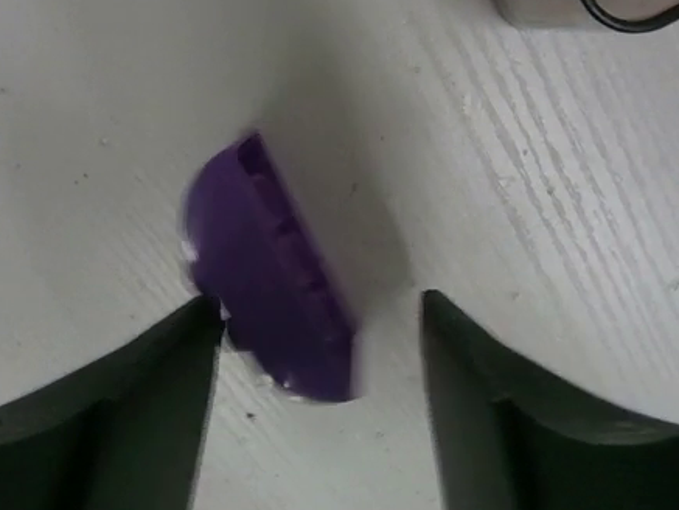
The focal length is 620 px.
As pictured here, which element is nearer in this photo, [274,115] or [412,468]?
[412,468]

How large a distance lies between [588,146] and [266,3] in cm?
8.6

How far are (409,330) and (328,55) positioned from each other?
71 millimetres

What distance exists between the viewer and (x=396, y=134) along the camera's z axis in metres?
0.151

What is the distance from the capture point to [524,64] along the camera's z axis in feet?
0.473

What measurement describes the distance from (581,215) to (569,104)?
0.029m

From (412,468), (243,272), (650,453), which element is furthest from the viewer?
(243,272)

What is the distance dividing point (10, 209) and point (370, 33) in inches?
4.14

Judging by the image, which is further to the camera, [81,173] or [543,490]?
[81,173]

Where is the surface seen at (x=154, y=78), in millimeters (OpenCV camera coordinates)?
(-45, -43, 149)

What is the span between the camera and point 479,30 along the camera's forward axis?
14.2 cm

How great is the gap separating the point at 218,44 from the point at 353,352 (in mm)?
83

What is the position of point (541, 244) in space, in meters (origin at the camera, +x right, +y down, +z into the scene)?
(0.053, -0.003, 0.160)

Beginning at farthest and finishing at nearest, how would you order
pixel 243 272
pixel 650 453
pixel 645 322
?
pixel 645 322, pixel 243 272, pixel 650 453

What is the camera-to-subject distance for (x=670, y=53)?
14.2 centimetres

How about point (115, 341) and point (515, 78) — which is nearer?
point (515, 78)

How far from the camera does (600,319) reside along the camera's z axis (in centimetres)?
16.6

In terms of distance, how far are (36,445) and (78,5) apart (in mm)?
117

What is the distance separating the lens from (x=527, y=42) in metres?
0.143

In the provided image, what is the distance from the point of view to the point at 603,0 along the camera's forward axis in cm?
13.8

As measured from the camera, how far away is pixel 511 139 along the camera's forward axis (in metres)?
0.150

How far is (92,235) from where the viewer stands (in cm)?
16.4

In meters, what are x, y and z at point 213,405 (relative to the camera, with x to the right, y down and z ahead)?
(-0.022, 0.026, 0.107)
